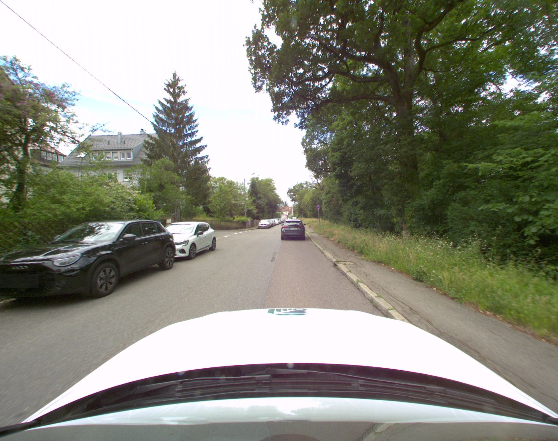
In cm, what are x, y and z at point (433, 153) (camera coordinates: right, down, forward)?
(923, -393, 1405)

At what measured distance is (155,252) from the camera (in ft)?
22.3

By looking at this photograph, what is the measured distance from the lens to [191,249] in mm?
9394

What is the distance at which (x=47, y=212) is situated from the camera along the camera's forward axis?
27.3 ft

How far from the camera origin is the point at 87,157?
30.2 feet

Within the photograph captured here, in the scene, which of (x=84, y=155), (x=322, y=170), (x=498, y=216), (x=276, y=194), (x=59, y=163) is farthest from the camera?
(x=276, y=194)

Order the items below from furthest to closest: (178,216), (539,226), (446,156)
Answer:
(178,216), (446,156), (539,226)

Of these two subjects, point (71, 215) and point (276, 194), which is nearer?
point (71, 215)

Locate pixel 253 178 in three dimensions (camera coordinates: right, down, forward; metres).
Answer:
(-6.96, -11.31, 65.19)

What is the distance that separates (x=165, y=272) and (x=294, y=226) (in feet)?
33.0

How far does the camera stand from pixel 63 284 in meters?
4.31

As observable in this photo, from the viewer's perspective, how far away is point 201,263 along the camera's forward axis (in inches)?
330

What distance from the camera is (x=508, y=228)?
643 cm

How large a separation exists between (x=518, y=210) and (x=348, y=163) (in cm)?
1478

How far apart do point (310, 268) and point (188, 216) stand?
79.1 feet

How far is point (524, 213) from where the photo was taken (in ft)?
20.0

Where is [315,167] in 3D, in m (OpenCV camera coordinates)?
(4.71, -6.84, 31.02)

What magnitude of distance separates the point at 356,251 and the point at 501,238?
4635mm

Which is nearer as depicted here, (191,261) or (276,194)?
(191,261)

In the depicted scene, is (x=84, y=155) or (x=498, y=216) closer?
(x=498, y=216)

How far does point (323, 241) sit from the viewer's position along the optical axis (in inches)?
578

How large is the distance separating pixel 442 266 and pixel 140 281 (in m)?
7.04

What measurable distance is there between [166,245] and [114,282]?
2.26 metres
